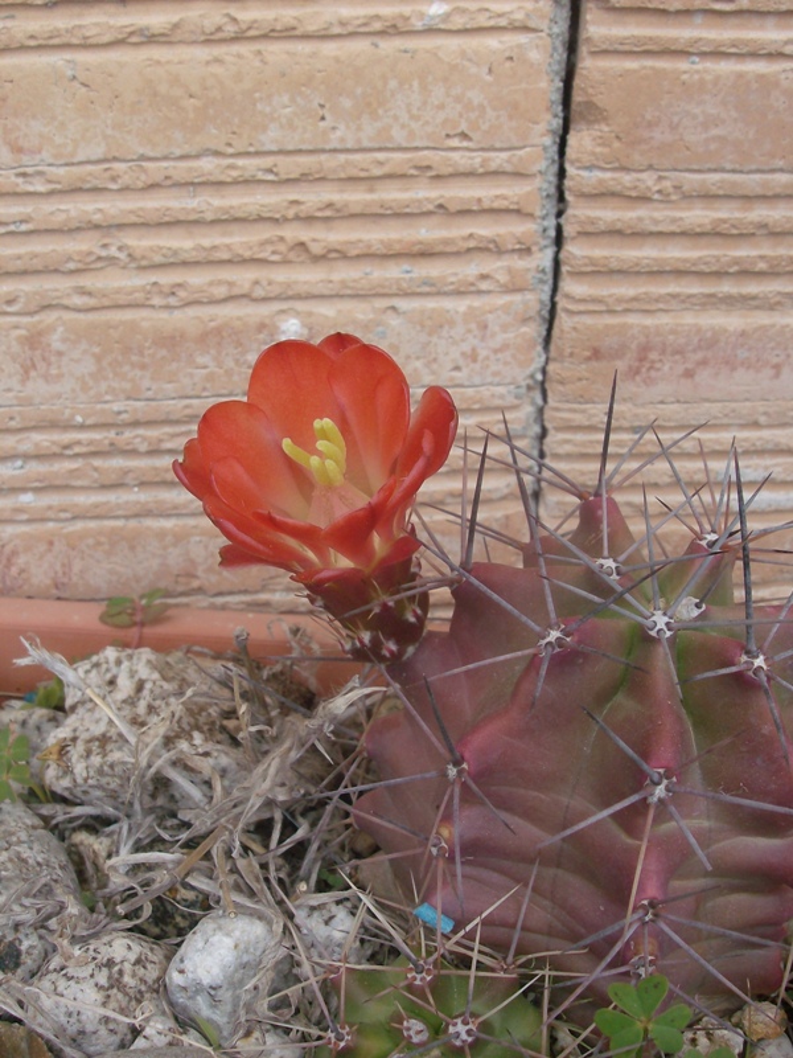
(1) How wide is the red cactus flower where the fingers would close on it? No need to be exact.
Solution: 2 in
(2) What's your best estimate of how long the white rock located at (224,968) is? No need to be exact.
Solution: 1 in
